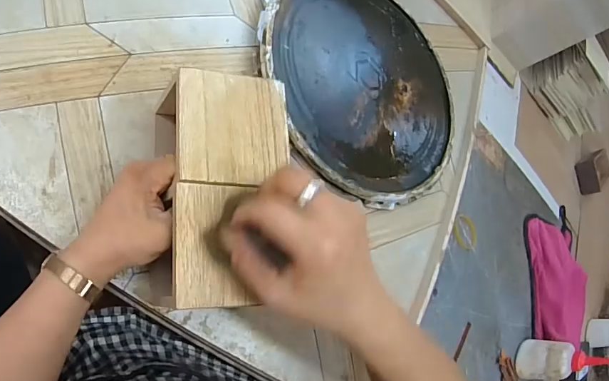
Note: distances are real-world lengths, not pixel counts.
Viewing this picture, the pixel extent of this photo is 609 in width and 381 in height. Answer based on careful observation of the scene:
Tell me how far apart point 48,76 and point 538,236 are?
0.740 meters

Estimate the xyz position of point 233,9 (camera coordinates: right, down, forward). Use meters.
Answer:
(-0.070, -0.197, 0.446)

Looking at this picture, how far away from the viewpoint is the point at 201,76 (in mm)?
313

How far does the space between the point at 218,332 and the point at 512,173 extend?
545 millimetres

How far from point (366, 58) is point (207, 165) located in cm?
30.0

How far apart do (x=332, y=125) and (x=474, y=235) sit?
0.892 feet

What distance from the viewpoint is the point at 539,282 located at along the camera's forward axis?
2.146 feet

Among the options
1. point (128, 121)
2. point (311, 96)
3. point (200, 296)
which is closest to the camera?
point (200, 296)

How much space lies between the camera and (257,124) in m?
0.331

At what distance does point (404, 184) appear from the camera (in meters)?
0.510

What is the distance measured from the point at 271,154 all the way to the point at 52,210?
0.608 ft

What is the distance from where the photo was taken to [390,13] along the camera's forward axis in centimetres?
56.2

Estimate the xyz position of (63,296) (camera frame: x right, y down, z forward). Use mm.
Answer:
(-165, 77, 267)

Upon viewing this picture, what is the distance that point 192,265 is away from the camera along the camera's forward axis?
0.935ft

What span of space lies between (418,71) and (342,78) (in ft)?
0.471

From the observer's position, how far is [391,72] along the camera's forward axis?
0.541 metres

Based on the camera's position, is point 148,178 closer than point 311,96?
Yes

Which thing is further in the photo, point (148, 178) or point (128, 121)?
point (128, 121)

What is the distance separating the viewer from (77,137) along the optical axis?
1.101ft

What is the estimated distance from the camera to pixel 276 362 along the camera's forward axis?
1.307 ft

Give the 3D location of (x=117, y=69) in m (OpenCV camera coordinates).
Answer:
(-0.169, -0.113, 0.366)

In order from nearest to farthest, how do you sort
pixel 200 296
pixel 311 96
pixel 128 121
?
pixel 200 296
pixel 128 121
pixel 311 96

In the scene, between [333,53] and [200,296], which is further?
[333,53]
